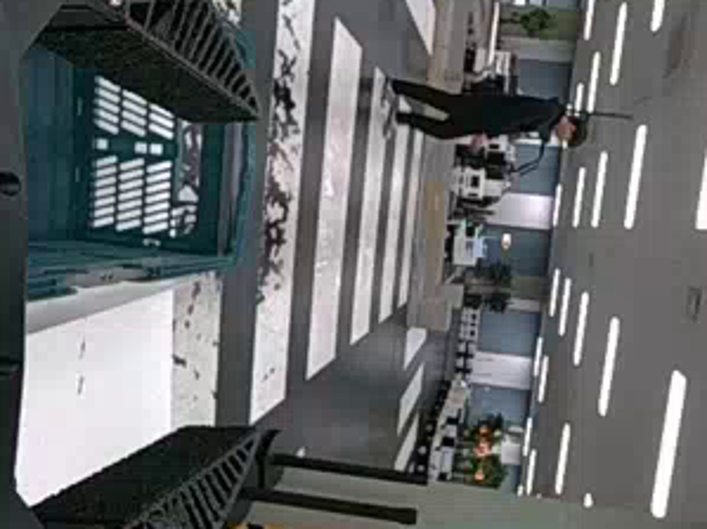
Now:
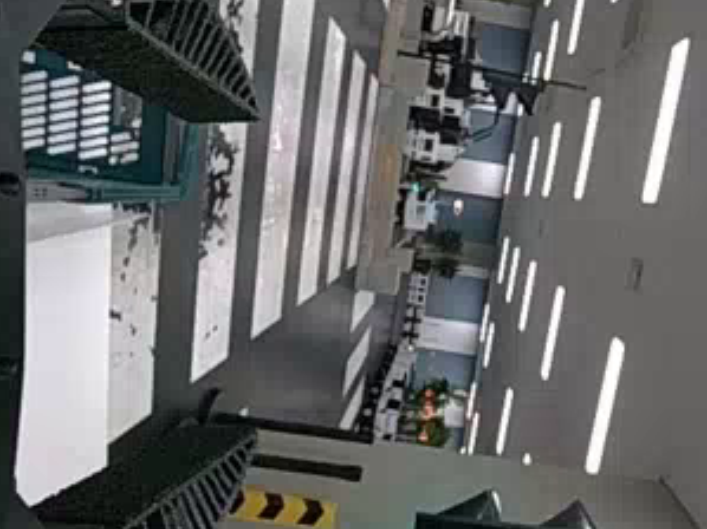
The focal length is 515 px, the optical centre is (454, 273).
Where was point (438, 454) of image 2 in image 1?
[494, 495]
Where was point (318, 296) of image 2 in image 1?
[370, 334]
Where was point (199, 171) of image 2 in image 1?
[256, 220]
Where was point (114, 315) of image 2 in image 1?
[179, 361]
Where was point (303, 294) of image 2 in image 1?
[356, 332]
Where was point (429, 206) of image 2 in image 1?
[477, 241]
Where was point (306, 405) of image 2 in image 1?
[361, 443]
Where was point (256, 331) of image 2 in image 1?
[311, 372]
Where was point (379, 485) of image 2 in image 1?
[434, 528]
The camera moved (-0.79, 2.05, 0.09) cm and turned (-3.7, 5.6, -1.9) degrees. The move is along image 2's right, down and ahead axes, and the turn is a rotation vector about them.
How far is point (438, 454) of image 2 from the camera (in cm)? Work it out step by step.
In image 1: (494, 495)
Lens distortion: small
Without the rotation = (494, 495) rotated by (3.7, -5.6, 1.9) degrees = (437, 456)
Shift in y = 456 - 454 = 2 px, too small to triangulate
Depth by eye ≈ 313.8 cm
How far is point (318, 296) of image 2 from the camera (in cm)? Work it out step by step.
In image 1: (370, 334)
Lens distortion: small
Without the rotation = (370, 334) rotated by (3.7, -5.6, 1.9) degrees = (316, 298)
Shift in x = 316 - 318 = -2 px, too small to triangulate
Depth by eye ≈ 473.2 cm
